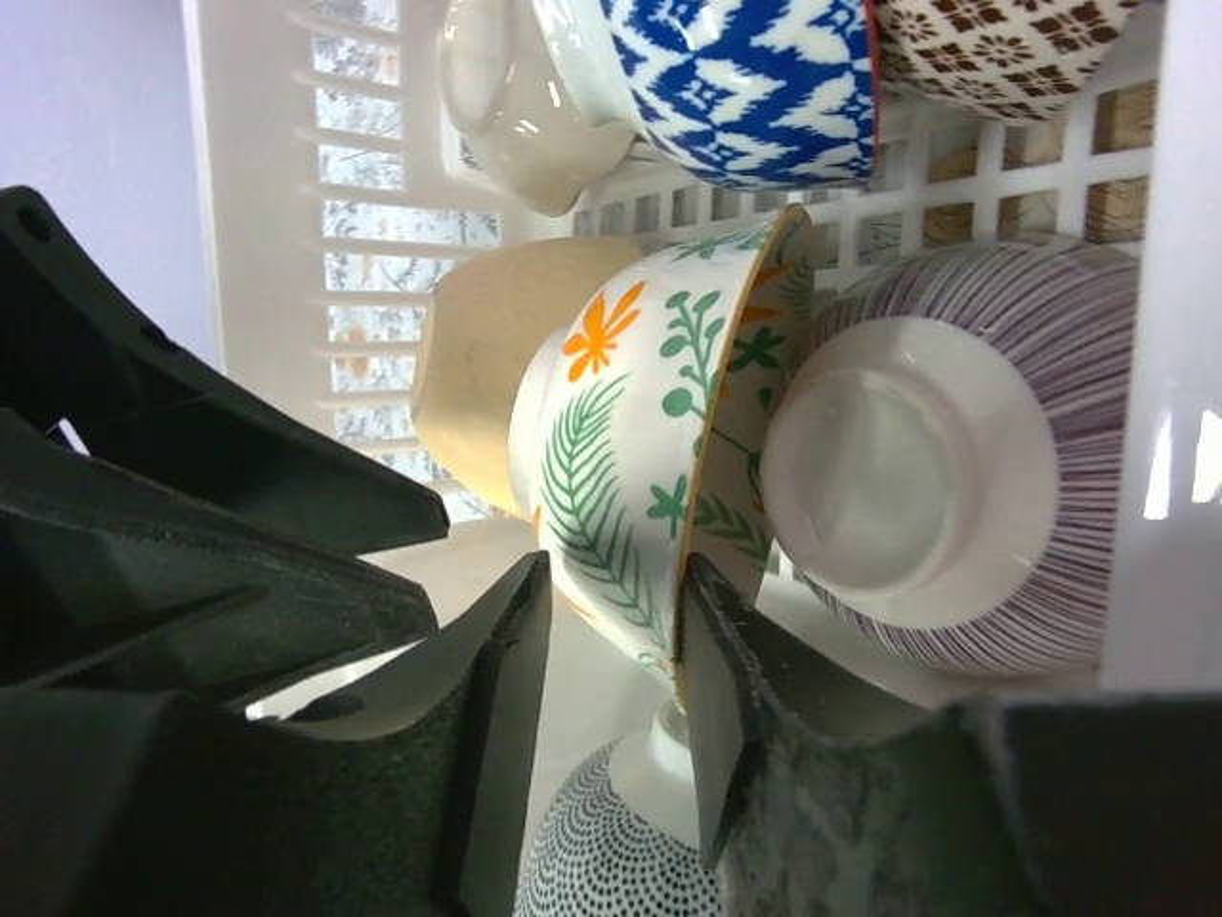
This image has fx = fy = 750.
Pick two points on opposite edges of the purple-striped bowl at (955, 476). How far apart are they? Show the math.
Physical span ≈ 8.8 cm
Edge pixels: (923, 659), (961, 248)
Span in the image = √((961 − 923)² + (659 − 248)²) = 413 px
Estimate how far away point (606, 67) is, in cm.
15.3
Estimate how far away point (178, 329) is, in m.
0.736
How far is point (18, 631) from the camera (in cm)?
14.1
